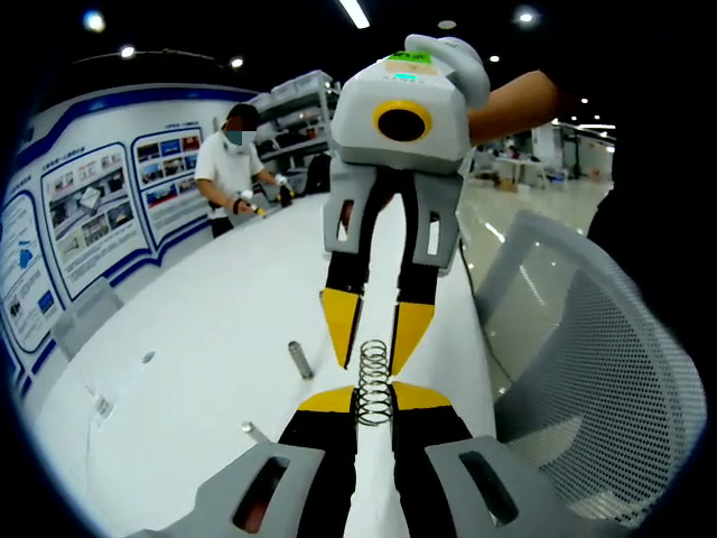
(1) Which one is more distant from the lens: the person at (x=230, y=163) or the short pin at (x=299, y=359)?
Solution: The person, by depth.
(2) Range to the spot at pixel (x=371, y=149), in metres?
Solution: 0.119 metres.
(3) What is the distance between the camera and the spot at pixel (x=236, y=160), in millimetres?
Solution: It's 1204 millimetres away.
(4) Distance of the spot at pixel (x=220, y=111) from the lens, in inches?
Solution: Estimated at 80.0 inches.
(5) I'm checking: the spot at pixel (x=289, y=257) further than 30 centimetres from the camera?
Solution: yes
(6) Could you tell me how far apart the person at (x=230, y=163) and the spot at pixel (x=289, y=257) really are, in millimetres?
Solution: Just about 1021 millimetres.
